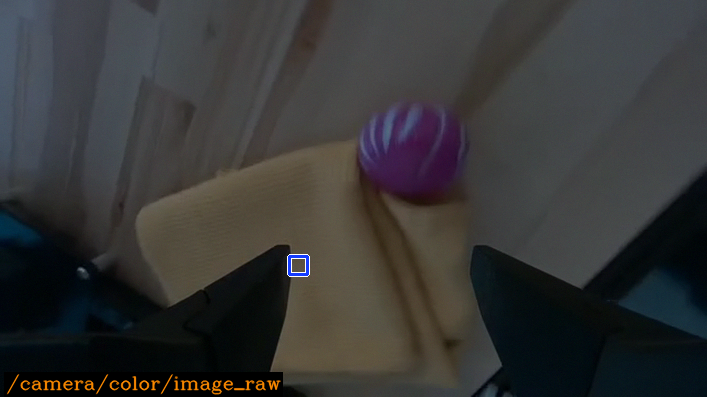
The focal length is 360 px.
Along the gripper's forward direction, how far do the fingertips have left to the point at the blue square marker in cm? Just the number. 10.5
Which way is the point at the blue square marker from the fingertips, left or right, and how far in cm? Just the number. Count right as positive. -4.7
